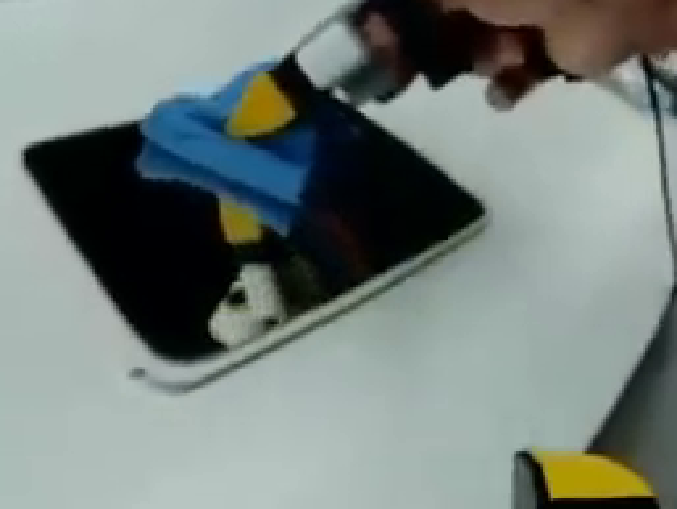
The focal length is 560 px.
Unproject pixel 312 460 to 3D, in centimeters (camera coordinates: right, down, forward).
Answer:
(-0.6, 7.2, 19.0)

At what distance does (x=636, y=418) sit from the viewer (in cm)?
25.5

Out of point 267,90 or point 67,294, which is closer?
point 67,294

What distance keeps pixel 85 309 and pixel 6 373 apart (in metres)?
0.043

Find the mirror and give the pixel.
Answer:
(193, 257)

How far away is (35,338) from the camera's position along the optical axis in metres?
0.186

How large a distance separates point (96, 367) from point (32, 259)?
63 mm

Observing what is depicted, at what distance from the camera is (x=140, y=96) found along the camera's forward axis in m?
0.338

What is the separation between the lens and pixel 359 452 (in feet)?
0.651

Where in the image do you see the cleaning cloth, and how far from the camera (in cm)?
(212, 146), 28.6 cm

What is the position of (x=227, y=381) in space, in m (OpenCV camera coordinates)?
(-0.040, 0.048, 0.203)

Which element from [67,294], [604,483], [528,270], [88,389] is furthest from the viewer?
[528,270]

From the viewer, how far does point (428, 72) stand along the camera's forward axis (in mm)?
223

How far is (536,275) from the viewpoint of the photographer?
319 millimetres

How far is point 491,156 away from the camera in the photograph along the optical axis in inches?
16.49

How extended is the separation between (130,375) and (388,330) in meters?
0.114

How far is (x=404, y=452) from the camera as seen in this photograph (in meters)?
0.204

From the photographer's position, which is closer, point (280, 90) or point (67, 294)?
point (67, 294)

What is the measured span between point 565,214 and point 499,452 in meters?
0.222
